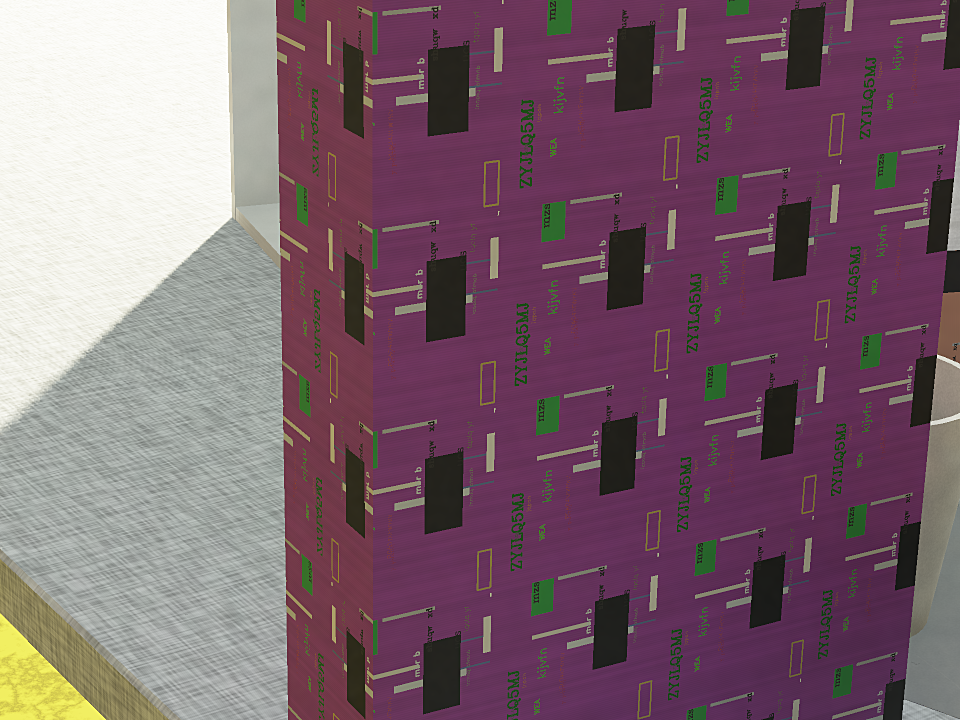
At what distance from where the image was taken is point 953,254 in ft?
2.875

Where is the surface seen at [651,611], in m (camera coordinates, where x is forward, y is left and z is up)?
(0.670, -0.052, -0.076)

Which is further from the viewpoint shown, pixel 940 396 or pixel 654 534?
pixel 940 396

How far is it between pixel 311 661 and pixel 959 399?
28.3cm

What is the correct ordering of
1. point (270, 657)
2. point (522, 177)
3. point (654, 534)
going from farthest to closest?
point (270, 657)
point (654, 534)
point (522, 177)

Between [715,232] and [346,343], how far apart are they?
112 millimetres

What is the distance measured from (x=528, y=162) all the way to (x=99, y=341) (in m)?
0.533

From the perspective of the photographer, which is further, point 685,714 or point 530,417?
point 685,714

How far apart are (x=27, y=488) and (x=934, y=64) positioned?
0.444m

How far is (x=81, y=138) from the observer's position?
1.431 meters

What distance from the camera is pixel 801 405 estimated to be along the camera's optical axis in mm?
672

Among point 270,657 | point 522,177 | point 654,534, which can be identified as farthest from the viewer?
point 270,657

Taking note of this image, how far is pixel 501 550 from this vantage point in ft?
2.080

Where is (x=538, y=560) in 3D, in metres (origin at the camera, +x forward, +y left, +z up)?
(0.642, -0.017, -0.058)

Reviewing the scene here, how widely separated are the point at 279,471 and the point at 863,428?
330 millimetres

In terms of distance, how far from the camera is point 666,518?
66.0cm

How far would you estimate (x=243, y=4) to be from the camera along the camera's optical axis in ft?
4.040

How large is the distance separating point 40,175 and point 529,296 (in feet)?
2.621

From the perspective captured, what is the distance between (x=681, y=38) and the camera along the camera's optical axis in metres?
0.607

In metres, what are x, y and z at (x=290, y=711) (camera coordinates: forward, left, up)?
(0.688, 0.059, -0.109)

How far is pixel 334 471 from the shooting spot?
0.627 meters

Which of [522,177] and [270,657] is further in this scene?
[270,657]

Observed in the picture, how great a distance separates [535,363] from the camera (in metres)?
0.619
